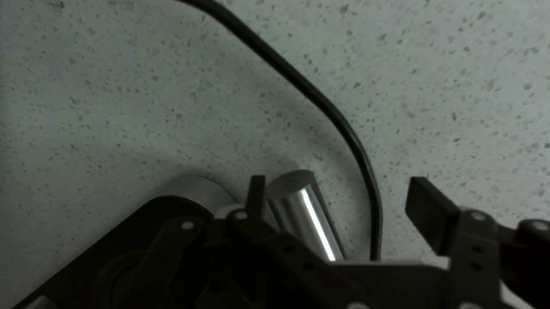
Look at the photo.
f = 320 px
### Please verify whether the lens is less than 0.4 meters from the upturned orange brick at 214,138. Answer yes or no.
Upturned orange brick not found.

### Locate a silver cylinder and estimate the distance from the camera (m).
305,216, 0.18 meters

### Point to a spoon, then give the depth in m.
No spoon in this image.

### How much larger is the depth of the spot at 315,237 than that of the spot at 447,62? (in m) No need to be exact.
0.03 meters.

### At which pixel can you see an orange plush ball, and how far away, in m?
Orange plush ball not found.

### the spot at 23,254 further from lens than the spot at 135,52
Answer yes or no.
Yes.

